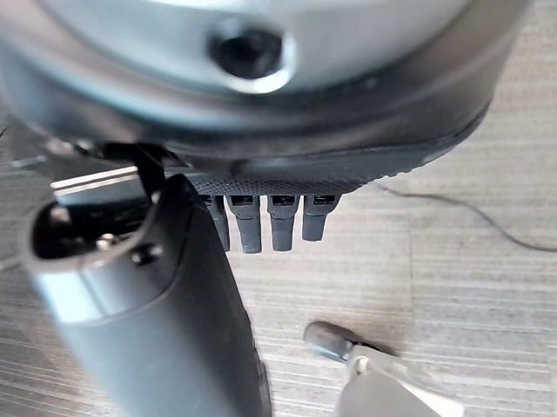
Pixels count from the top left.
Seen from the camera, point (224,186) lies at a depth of 3 inches.
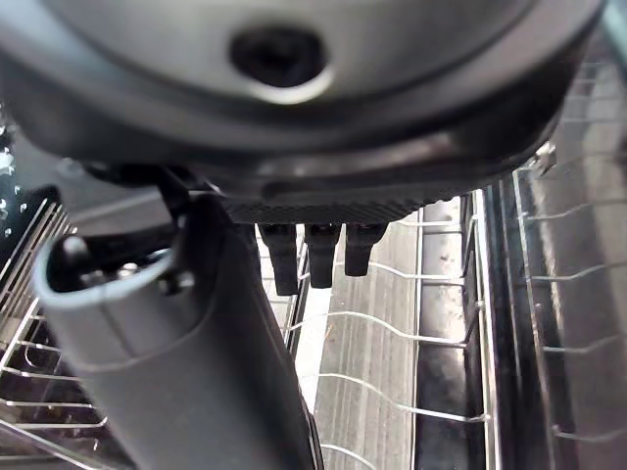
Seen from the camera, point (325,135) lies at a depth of 2 inches.
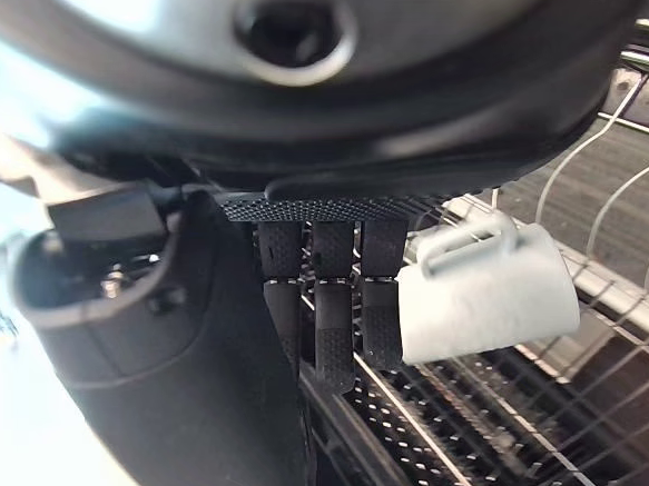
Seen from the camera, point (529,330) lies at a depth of 7 inches.
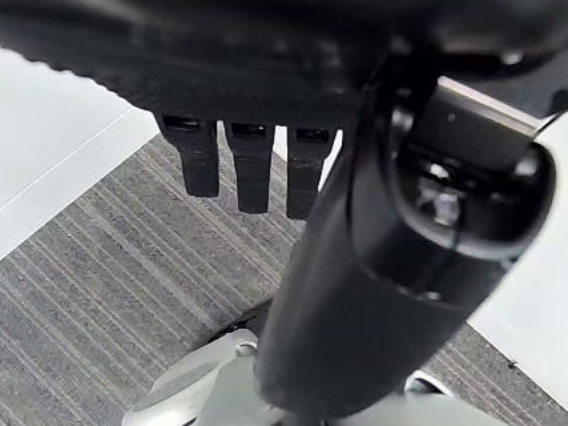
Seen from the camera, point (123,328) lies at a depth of 25 inches.
